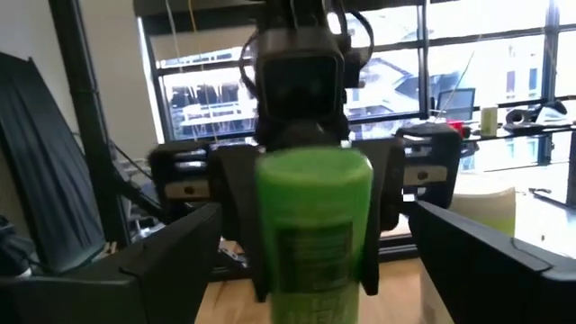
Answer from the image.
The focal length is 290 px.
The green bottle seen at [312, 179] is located 0.026m from the end effector's fingertips.
